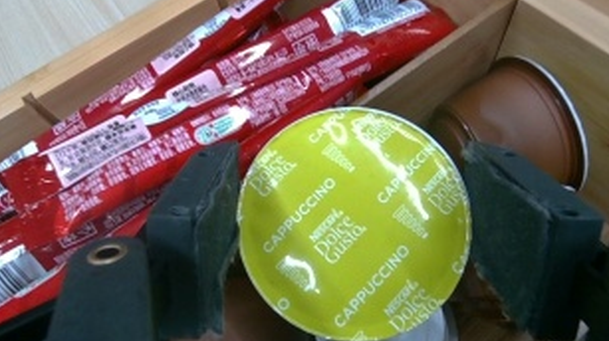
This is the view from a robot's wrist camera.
If a curtain were drawn across the photo starting from the right edge, would the wooden box at column 574, row 6 be hidden before the centre is?
Answer: yes
If the camera swivels sideways, in which direction, left or right, does the wooden box at column 574, row 6 get centred before it is lost?
Answer: right
